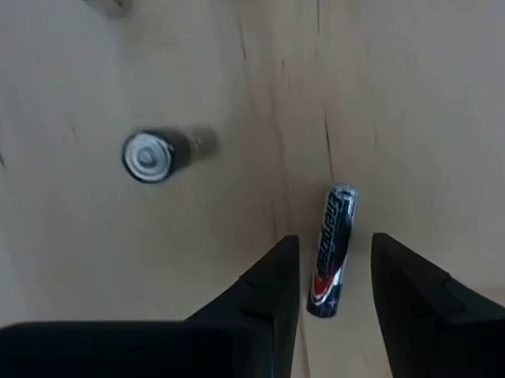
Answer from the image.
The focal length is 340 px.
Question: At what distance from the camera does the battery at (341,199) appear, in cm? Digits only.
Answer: 10.2

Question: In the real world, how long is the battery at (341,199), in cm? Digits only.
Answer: 4.2

